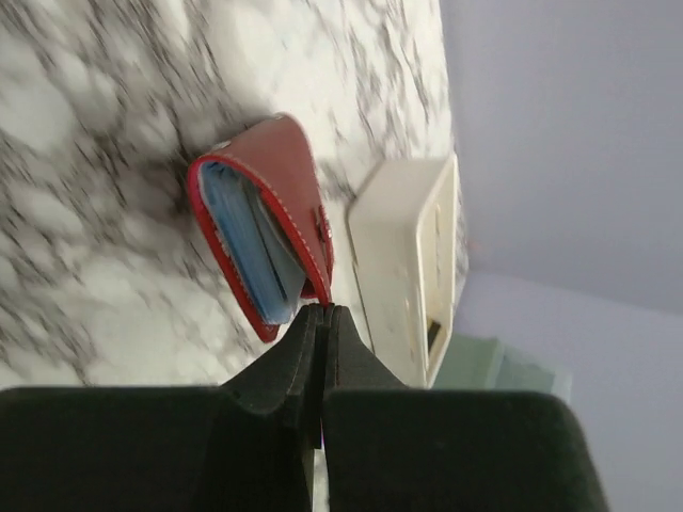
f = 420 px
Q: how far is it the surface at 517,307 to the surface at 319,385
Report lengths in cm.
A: 89.4 cm.
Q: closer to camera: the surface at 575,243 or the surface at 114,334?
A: The surface at 114,334.
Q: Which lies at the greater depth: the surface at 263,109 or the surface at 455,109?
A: The surface at 455,109.
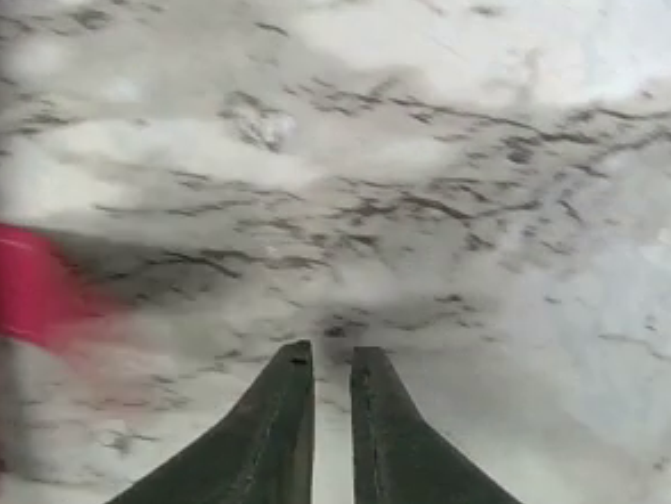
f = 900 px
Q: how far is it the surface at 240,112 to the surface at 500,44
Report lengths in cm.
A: 4.4 cm.
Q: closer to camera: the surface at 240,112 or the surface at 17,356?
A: The surface at 240,112.
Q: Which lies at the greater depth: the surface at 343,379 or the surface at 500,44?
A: The surface at 343,379.
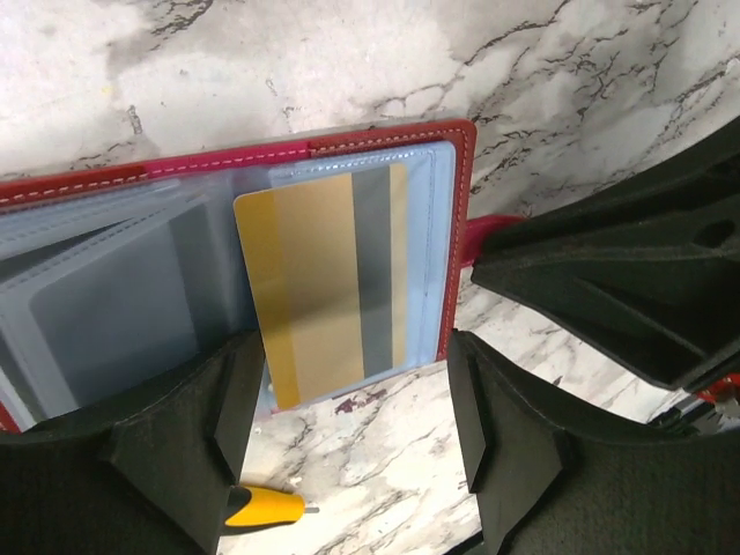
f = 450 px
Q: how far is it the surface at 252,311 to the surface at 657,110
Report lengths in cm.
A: 19.3 cm.
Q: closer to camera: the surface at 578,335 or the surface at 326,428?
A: The surface at 578,335.
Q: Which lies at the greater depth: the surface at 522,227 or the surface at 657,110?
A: The surface at 657,110.
